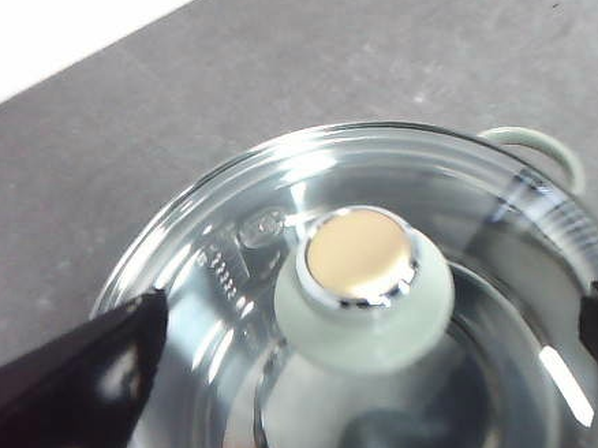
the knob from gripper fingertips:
9.1 cm
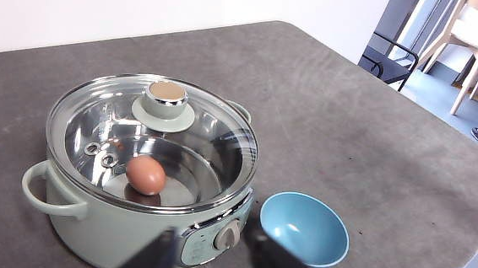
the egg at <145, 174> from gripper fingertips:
34.7 cm
